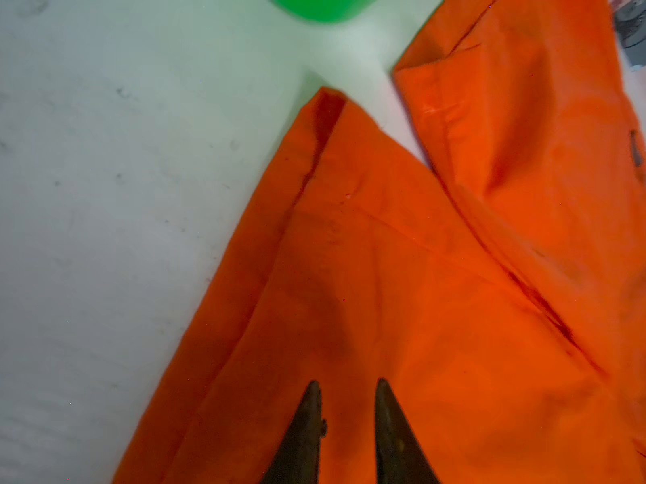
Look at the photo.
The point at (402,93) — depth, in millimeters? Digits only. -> 143
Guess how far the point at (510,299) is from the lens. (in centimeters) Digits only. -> 14.9
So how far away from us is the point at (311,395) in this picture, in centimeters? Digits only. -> 8.5
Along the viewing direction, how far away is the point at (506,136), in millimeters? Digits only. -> 161
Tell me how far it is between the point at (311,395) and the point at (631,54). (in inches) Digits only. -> 21.5
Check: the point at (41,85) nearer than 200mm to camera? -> yes
